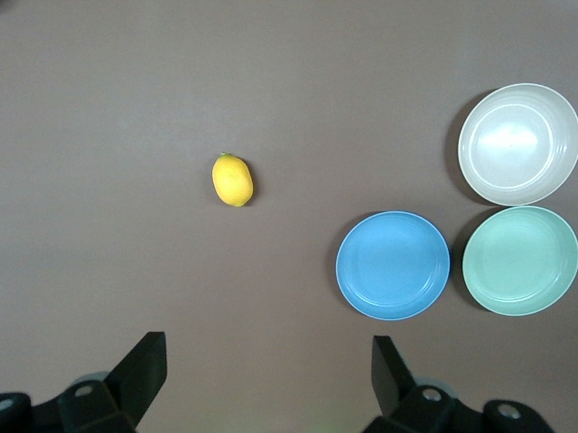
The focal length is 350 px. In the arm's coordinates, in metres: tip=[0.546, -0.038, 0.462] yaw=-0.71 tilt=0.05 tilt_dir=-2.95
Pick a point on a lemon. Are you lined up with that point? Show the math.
Lemon: at (231, 176)
Where the gripper would land: (295, 221)
Offset right in the picture ≈ -0.097 m
Offset up in the picture ≈ 0.083 m
Picture right, in the arm's axes = (cos(yaw), sin(yaw)) = (cos(-0.71), sin(-0.71)) = (0.758, -0.652)
Picture up, in the arm's axes = (-sin(yaw), cos(yaw)) = (0.652, 0.758)
Move = offset right × picture right + offset up × picture up = -0.097 × (0.758, -0.652) + 0.083 × (0.652, 0.758) = (-0.019, 0.126) m
New position = tip + move = (0.546, -0.038) + (-0.019, 0.126) = (0.527, 0.088) m
Distance to move = √((-0.019)² + 0.126²) = 0.127 m
Lined up (within 0.02 m)? 0.127 ≥ 0.02, so no
